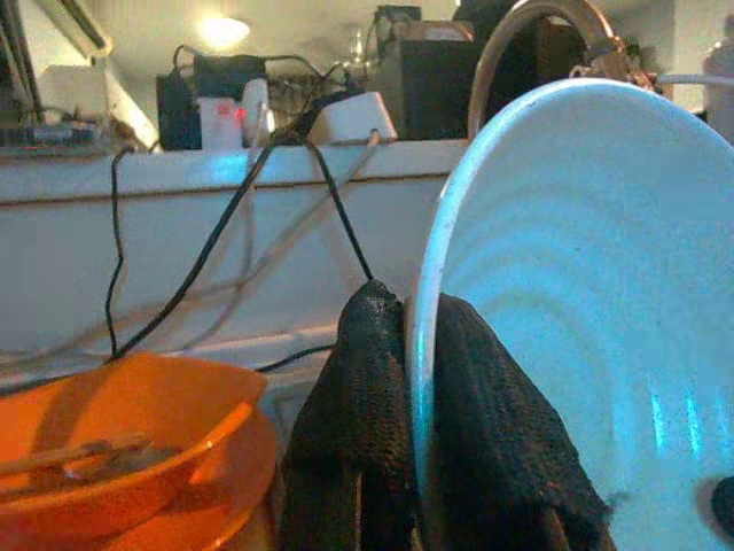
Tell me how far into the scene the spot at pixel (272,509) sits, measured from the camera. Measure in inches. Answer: Along the camera's viewing axis, the spot at pixel (272,509) is 11.6 inches out.
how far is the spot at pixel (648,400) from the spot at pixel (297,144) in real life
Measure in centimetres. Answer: Measured in 3D, the distance from the spot at pixel (297,144) to the spot at pixel (648,400) is 42.2 centimetres.
